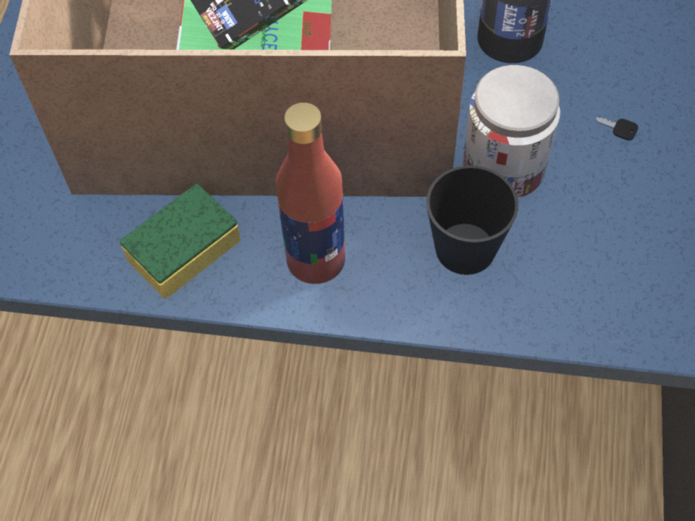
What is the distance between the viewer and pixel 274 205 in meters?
1.097

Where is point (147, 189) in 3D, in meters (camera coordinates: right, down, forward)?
(-0.210, -0.074, 1.098)

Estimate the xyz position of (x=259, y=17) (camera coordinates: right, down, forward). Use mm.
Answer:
(-87, -240, 1033)

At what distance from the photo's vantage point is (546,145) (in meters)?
1.027

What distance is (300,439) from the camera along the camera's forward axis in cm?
175.2

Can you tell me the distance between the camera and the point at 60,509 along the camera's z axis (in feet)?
5.577

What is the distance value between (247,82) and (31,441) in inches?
40.89

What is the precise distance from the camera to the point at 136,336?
1855mm

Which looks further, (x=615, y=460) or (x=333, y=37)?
(x=615, y=460)

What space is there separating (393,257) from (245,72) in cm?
25.0

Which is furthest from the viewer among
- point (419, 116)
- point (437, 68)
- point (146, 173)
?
point (146, 173)

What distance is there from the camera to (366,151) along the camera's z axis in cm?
103.1

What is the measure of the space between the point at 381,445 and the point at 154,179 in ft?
2.665

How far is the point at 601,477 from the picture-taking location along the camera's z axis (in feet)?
5.606

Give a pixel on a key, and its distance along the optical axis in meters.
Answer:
(621, 127), 1.134 meters

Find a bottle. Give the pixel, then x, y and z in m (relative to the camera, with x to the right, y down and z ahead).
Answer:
[310,200], at (-0.033, -0.053, 0.923)

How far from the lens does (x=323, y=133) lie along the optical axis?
1007 millimetres

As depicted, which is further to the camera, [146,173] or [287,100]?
[146,173]

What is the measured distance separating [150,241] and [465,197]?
0.315 metres
